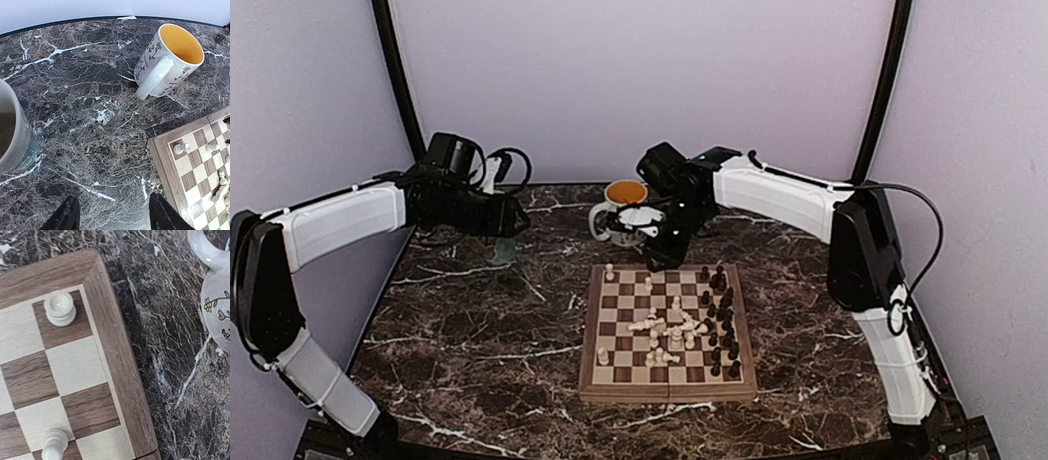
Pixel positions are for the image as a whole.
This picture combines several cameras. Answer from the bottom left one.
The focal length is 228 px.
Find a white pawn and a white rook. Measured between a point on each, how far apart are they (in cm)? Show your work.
White pawn: at (54, 446), depth ≈ 11.8 cm
White rook: at (60, 308), depth ≈ 10.4 cm
Offset across the image ≈ 7.1 cm
Depth offset = 11.8 - 10.4 = 1.4 cm
Total distance = √(offset across the image² + depth offset²) = √(7.1² + 1.4²) = 7.2 cm
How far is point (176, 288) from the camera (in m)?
0.17
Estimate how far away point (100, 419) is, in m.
0.14
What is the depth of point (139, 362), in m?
0.17
